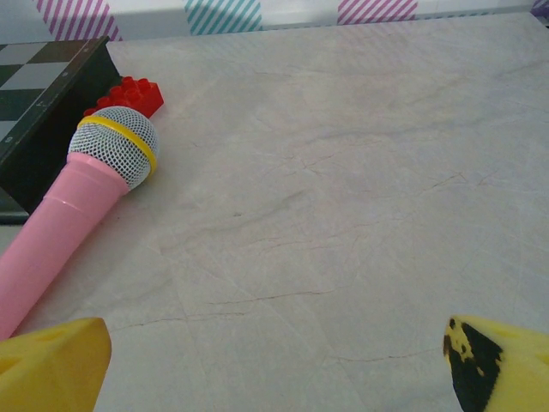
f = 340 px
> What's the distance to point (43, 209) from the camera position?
Around 0.179 m.
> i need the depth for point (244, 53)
About 0.345 m from the camera.
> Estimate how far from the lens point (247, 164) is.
Maybe 0.238 m.
